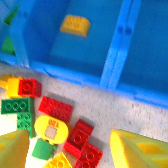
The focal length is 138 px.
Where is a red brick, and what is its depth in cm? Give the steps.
Position in the image: (77, 134)
Edge pixels: (70, 153), (86, 122)
Size in pixels = √((86 − 70)² + (153 − 122)²) = 35 px
Actual size ≈ 6.0 cm
Depth = focal length × actual size ÷ size in pixels = 138 × 6.0 ÷ 35 = 23.7 cm
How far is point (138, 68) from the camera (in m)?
0.262
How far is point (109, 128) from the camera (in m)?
0.250
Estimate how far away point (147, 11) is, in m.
0.286
